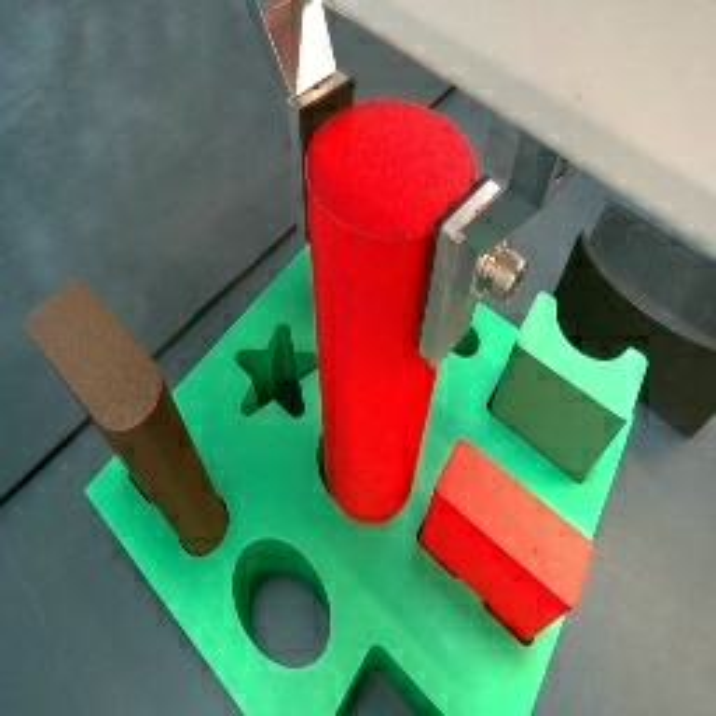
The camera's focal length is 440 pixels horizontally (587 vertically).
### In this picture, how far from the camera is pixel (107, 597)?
It's 26.3 cm away.

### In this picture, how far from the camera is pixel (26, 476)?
It's 29.8 cm away.

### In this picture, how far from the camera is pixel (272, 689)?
It's 20.0 cm away.

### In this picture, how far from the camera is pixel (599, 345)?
It's 32.8 cm away.

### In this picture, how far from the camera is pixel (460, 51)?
It's 7.4 cm away.

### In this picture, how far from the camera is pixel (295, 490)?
It's 24.2 cm away.

